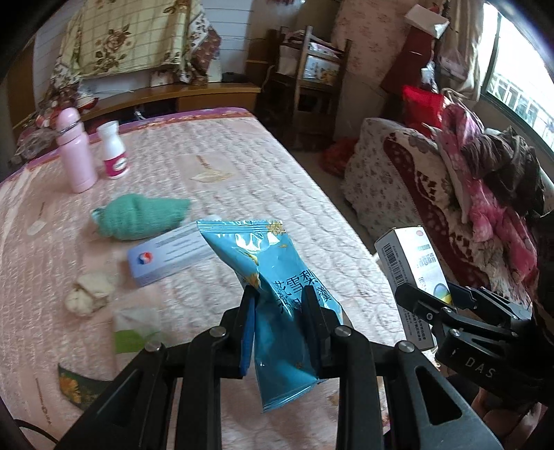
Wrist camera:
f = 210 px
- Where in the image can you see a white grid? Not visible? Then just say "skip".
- skip
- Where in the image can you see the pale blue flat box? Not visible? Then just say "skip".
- (166, 256)
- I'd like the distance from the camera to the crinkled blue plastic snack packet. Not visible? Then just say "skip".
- 12.0 cm
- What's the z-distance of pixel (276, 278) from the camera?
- 11.9 cm
